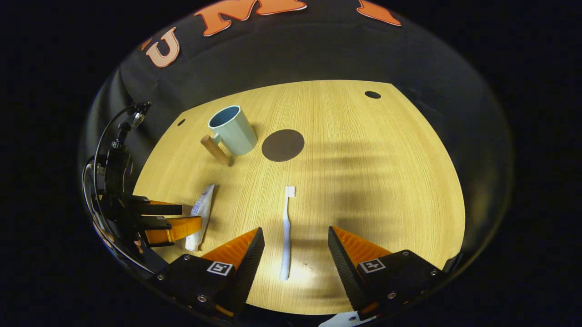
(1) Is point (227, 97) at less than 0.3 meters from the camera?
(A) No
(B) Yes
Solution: (A)
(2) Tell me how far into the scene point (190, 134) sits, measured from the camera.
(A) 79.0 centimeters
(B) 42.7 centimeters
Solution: (B)
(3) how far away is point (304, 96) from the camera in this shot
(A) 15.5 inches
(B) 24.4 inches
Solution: (A)
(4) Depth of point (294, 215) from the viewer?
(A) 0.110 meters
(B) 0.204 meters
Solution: (B)
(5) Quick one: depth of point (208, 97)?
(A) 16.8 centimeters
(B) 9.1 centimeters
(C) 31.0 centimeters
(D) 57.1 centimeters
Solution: (D)
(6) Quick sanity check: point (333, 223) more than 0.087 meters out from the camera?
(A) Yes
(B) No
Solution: (A)
